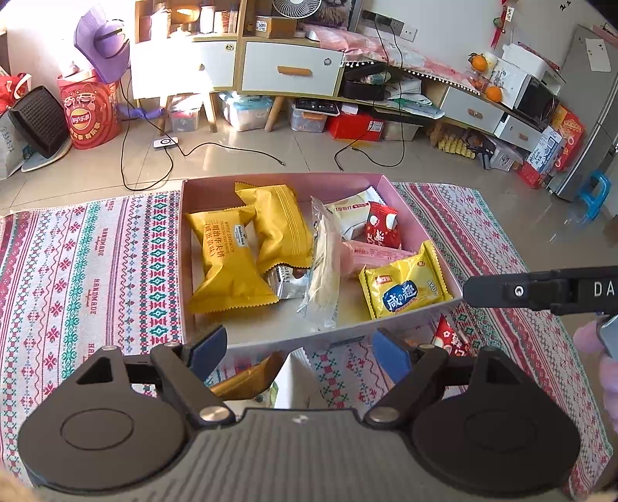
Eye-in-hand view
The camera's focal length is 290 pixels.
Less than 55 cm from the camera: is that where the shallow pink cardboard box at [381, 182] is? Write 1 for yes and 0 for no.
1

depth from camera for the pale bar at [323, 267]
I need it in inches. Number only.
9.2

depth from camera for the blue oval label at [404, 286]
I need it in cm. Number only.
24.1

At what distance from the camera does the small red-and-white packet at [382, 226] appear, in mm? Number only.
293

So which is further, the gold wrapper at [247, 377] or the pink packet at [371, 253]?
pink packet

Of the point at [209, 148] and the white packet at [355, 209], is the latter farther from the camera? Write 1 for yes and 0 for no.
0

